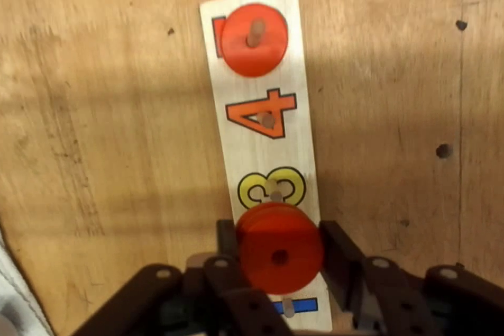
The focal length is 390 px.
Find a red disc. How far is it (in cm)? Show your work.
Pixel: (252, 62)
Opposite edges: (221, 40), (287, 40)
Span in the image = 287 − 221 = 66 px
True span ≈ 3.8 cm
Distance from the camera = focal length × true span ÷ span in the image = 390 × 3.8 ÷ 66 = 22.5 cm
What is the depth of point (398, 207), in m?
0.245
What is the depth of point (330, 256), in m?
0.152
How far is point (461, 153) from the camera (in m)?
0.233
